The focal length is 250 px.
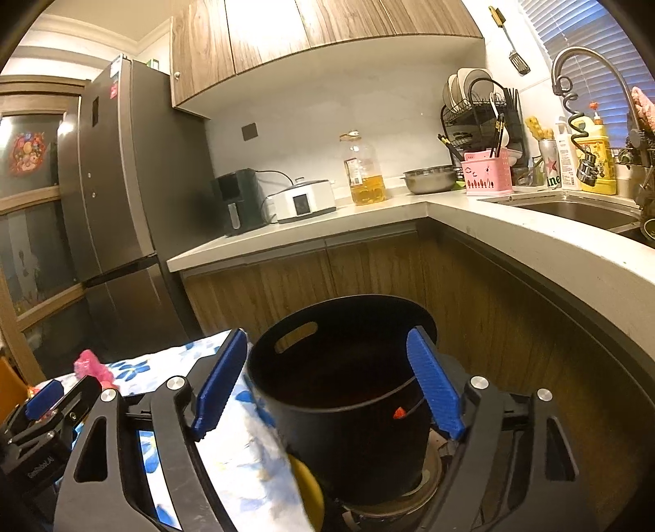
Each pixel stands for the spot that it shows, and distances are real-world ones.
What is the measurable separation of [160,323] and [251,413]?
77.4cm

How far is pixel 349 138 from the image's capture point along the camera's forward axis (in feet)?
3.295

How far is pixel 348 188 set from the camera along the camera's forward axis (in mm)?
1258

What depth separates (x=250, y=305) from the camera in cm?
90.1

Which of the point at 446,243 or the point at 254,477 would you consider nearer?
the point at 254,477

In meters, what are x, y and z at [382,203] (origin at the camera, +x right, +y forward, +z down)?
(0.220, 0.939, -0.253)

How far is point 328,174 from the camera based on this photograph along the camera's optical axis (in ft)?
4.090

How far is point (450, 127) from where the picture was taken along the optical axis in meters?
1.067

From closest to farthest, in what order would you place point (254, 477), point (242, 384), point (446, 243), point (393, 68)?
point (254, 477), point (242, 384), point (446, 243), point (393, 68)

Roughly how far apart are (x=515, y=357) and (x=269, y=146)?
137.8cm

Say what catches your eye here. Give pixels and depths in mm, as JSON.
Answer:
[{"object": "pink caddy", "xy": [487, 173], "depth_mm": 567}, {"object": "steel bowl", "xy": [430, 177], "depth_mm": 973}, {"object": "kitchen worktop", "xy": [409, 210], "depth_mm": 713}, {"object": "oil bottle", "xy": [364, 167], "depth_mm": 1022}]

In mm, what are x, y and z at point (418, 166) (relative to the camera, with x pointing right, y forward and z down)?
(488, 1181, -534)

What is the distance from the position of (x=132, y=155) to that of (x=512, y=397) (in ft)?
3.719

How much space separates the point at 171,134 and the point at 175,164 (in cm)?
16.1

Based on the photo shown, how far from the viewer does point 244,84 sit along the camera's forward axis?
936mm

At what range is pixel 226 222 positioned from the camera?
111.2cm

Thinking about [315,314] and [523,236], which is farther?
[315,314]

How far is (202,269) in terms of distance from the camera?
2.901 ft
